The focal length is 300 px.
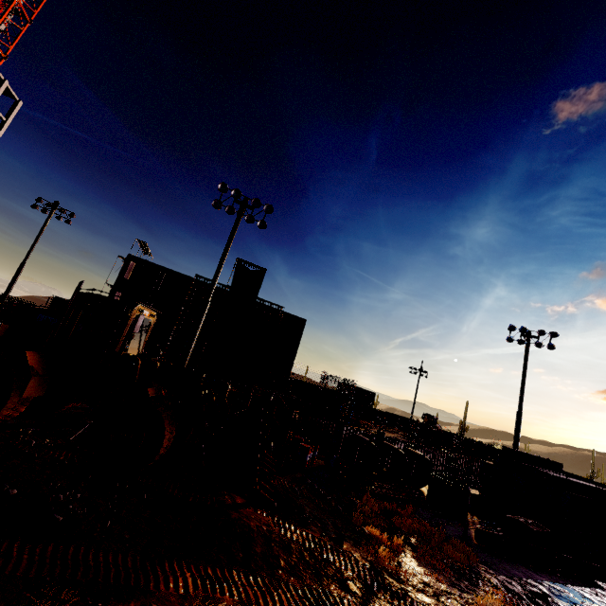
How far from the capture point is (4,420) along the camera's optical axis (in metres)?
8.78

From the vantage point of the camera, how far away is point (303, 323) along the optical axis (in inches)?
1699

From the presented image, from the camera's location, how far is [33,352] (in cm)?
838

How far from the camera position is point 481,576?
818 centimetres

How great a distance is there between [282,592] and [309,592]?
58 cm

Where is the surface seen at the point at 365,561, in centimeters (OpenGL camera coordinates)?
(144, -598, -702)

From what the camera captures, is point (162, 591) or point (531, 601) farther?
point (531, 601)

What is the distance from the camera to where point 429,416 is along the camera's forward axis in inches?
1957

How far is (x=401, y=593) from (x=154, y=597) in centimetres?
501

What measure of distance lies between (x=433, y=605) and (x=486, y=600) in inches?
53.1

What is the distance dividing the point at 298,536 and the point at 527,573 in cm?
806

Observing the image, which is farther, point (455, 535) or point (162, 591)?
point (455, 535)

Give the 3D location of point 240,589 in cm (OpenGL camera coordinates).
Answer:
(-104, -481, -509)

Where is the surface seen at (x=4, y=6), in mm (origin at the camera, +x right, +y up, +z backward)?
(-28592, 28411, -29000)

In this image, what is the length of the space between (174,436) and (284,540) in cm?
513

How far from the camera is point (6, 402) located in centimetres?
769

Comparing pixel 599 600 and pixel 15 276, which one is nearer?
pixel 599 600

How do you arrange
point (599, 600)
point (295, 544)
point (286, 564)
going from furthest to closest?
point (599, 600) > point (295, 544) > point (286, 564)

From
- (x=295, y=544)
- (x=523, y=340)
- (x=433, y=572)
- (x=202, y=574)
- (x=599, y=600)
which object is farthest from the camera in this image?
(x=523, y=340)

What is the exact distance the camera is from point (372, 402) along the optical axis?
52.2 m

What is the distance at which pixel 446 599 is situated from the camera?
6.67m

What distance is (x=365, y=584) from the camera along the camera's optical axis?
619cm

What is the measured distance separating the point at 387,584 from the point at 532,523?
379 inches
